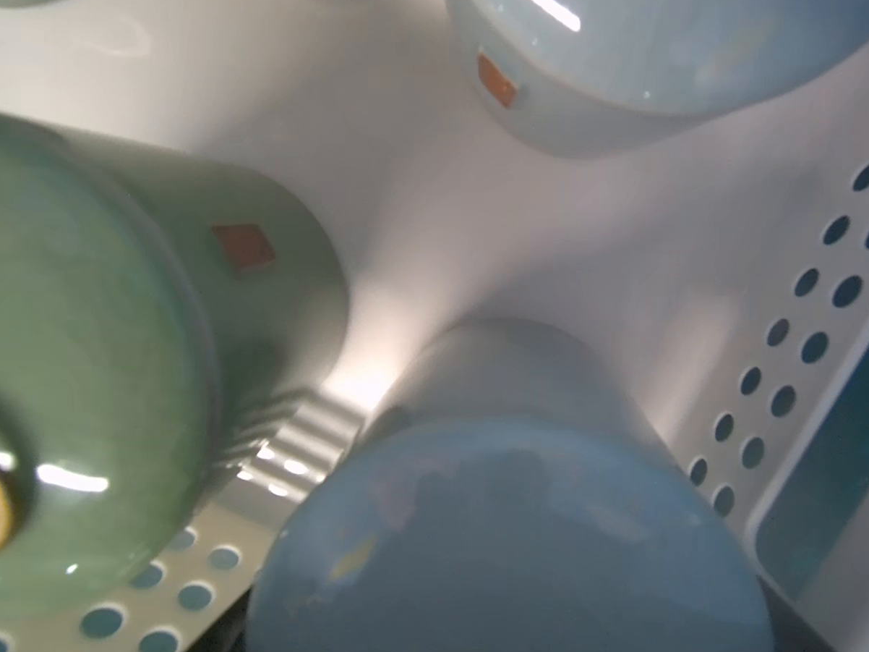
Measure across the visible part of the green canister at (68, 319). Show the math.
Actual span ≈ 7.1 cm
Edge pixels: (68, 130), (68, 606)
Span in the image = 606 − 130 = 476 px
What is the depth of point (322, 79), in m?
0.142
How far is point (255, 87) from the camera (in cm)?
14.3
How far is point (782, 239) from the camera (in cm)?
15.3
